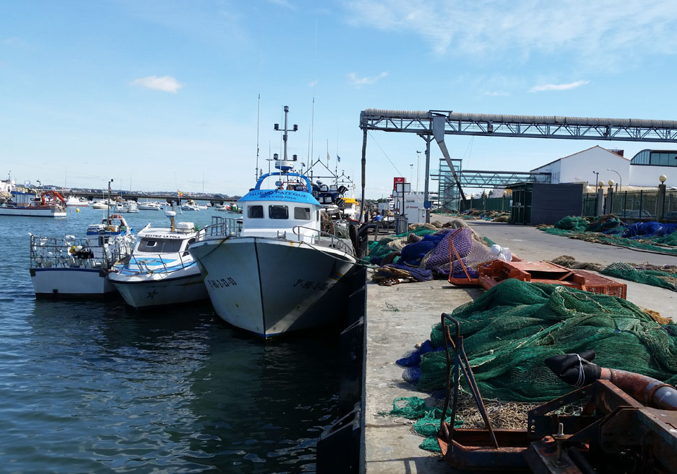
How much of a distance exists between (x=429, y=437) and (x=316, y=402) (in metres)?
5.30

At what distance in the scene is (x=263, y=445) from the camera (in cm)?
732

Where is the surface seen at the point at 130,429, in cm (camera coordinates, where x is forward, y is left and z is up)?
(782, 310, -288)

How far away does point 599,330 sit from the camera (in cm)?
473

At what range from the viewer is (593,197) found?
3489 centimetres

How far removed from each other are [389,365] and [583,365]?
2.69 metres

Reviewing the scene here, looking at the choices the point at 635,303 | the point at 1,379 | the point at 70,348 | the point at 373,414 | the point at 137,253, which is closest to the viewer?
the point at 373,414

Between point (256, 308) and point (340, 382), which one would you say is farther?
point (256, 308)

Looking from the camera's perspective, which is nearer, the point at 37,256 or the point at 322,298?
the point at 322,298

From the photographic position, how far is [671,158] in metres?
52.8

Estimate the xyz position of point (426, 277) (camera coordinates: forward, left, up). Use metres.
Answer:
(11.19, -1.89, -0.88)

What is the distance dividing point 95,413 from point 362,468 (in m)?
6.28

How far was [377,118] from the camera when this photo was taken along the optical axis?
36.2m

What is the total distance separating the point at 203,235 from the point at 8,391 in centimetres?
578

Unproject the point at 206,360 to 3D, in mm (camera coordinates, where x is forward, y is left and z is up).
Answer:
(11062, 2795, -2618)

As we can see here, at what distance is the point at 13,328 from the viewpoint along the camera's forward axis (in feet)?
43.6

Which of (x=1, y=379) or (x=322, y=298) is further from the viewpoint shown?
(x=322, y=298)

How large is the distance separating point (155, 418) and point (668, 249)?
51.3 ft

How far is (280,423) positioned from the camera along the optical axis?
8.02 meters

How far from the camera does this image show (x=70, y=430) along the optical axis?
7762 millimetres

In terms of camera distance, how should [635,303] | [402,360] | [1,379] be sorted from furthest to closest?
[1,379] > [635,303] > [402,360]

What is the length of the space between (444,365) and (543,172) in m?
64.5

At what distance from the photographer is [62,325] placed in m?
13.9
